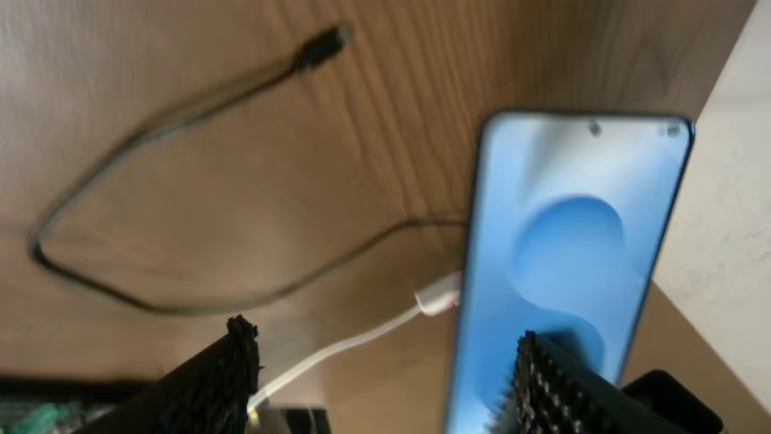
how much to move the arm left or right and up or down so it lines up with the phone located at (576, 182)
I need it in cm.

6.3 cm to the right; 2.5 cm up

Tool tip moves 2.9 cm along its heading. Still short of the phone located at (576, 182) afterwards? Yes or no?

yes

